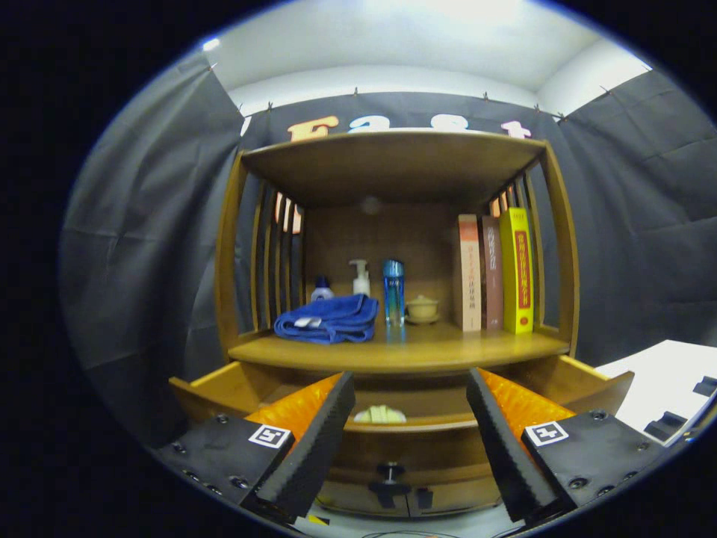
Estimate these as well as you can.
**What's the spatial distance between the folded blue towel @ (x=329, y=318) and the spot at pixel (x=408, y=97) (cm)? No need to be exact.**
About 157 centimeters

**So which is further, the spot at pixel (x=408, y=97) or the small pale lidded cup @ (x=422, y=307)?**
The spot at pixel (x=408, y=97)

**How far from the camera would you say the dark cap @ (x=322, y=288) is (cm)? No need to be exact.**
About 70 centimeters

**The countertop @ (x=439, y=350) is how far from the camera (cm)? No need to be exact.**
About 37 centimeters

**For this image, determine the depth of the pulled-out drawer @ (x=402, y=440). In cm, please. No need to be exact.**
About 18 centimeters

**What is the Euclidean distance between the pulled-out drawer @ (x=402, y=440) and the spot at pixel (x=393, y=195) (cm)? No need to be exact.**
About 65 centimeters

**closest to cam between the brown cabinet @ (x=559, y=247) and the folded blue towel @ (x=329, y=318)?**
The brown cabinet

